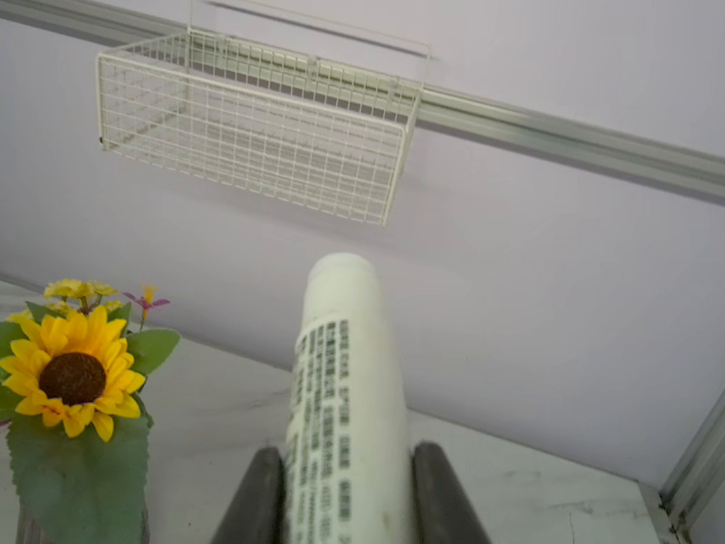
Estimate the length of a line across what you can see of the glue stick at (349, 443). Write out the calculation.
Real span ≈ 2.3 cm
Edge pixels: (284, 443), (410, 443)
Span in the image = 410 − 284 = 126 px
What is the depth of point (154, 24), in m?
0.523
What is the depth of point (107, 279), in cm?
70.2
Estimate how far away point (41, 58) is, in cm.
60.4
